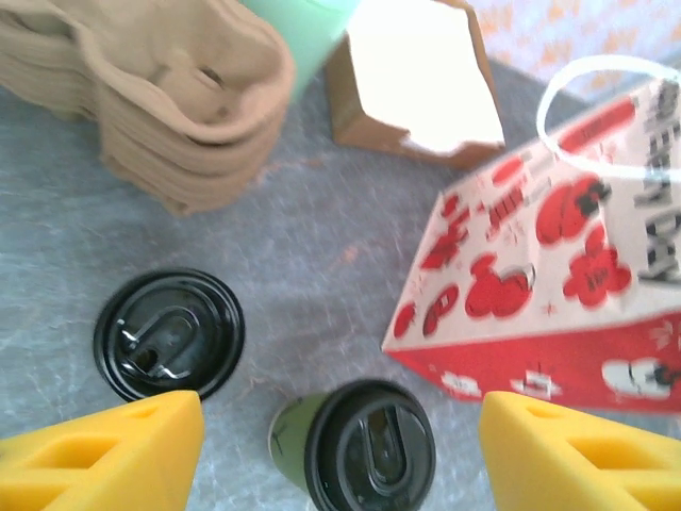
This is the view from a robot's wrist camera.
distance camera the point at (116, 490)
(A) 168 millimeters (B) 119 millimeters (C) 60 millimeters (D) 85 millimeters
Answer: (C) 60 millimeters
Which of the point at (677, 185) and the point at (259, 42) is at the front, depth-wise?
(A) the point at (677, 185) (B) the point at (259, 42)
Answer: (A) the point at (677, 185)
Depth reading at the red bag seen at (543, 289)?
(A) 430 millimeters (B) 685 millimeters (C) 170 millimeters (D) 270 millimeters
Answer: (D) 270 millimeters
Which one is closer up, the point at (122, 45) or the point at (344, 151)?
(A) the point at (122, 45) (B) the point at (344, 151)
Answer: (A) the point at (122, 45)
